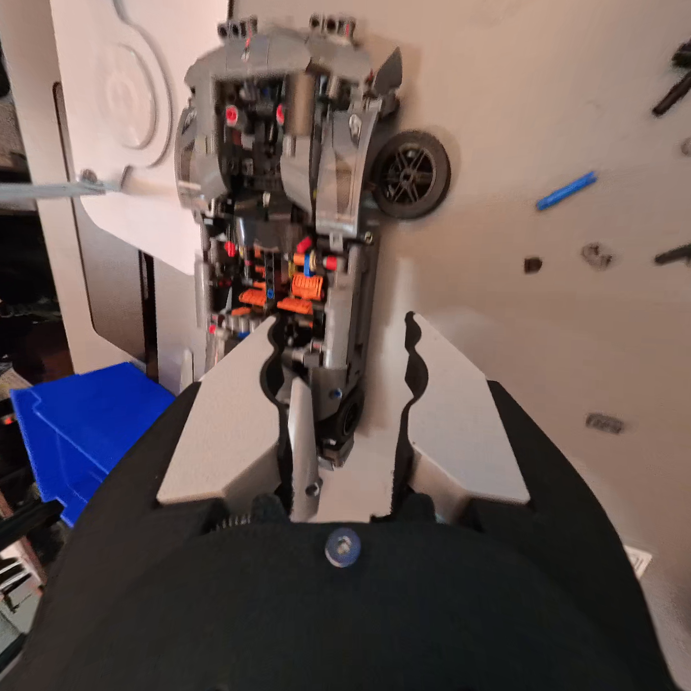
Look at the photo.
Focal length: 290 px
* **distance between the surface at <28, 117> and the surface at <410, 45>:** 36.6 centimeters.
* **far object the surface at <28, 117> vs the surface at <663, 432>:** The surface at <28, 117>.
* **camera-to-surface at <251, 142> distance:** 17.0 centimeters.
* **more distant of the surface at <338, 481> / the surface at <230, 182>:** The surface at <338, 481>.
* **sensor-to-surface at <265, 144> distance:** 16.1 centimeters.
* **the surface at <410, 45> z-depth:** 14.7 centimeters.
